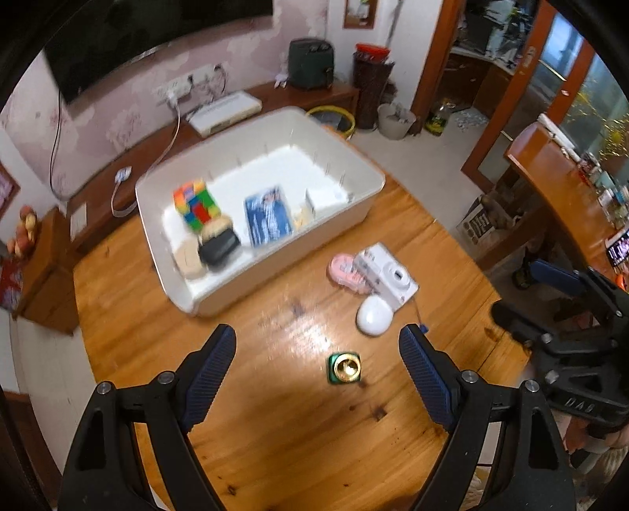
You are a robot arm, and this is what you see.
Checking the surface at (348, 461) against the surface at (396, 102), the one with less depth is the surface at (348, 461).
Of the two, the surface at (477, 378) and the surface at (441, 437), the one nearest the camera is the surface at (477, 378).
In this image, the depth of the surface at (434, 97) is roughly 116 centimetres.
